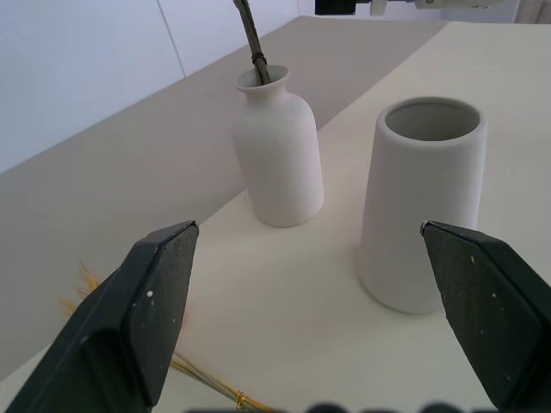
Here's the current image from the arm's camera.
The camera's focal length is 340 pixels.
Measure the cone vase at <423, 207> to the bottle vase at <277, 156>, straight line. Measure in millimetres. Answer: About 132 millimetres.
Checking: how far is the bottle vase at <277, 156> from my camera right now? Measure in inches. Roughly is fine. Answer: It's about 11 inches away.
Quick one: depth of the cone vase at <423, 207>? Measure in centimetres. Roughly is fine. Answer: The cone vase at <423, 207> sits about 19 centimetres away.
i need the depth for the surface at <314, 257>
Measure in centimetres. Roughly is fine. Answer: Roughly 30 centimetres.
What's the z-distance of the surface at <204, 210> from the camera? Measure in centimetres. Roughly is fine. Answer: Approximately 39 centimetres.
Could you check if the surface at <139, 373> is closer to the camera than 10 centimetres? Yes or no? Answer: yes
